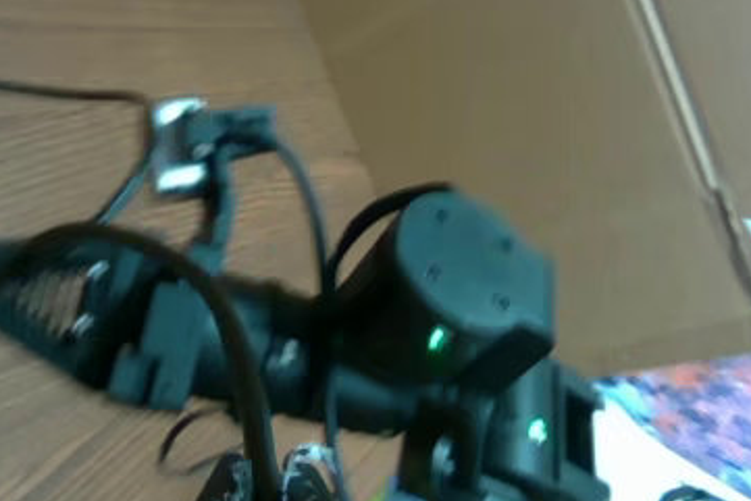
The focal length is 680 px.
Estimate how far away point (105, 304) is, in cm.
25.3
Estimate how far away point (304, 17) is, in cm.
107.4
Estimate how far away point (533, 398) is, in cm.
28.4
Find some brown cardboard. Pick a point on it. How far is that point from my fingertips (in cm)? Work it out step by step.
Where the fingertips would meet: pixel (272, 491), depth ≈ 9.5 cm
Brown cardboard: pixel (473, 13), depth ≈ 94.8 cm
Ahead = object depth − fingertip depth = 94.8 − 9.5 = 85.3 cm
Right of the fingertips ≈ 27.4 cm
Down from the fingertips ≈ -37.0 cm
Straight-line distance = √(ahead² + right² + down²) = √(85.3² + 27.4² + (-37.0)²) = 96.9 cm
